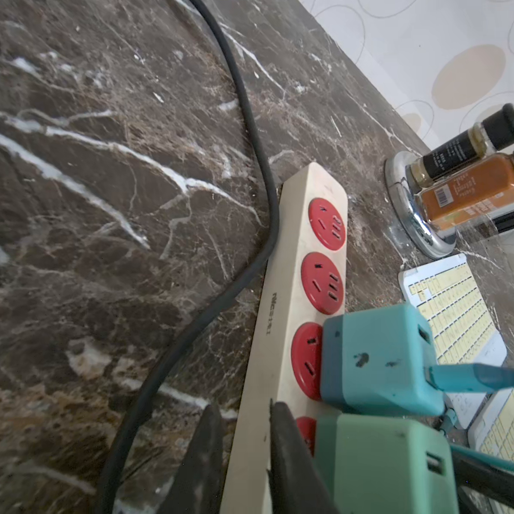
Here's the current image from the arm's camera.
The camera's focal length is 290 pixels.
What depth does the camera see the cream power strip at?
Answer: ~16.4 cm.
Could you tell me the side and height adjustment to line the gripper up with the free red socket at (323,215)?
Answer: 5.4 cm to the right, 2.2 cm up.
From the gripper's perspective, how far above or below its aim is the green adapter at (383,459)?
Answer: 1.5 cm down.
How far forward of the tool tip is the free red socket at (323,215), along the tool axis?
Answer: ~12.7 cm.
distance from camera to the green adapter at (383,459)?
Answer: ~9.9 cm.
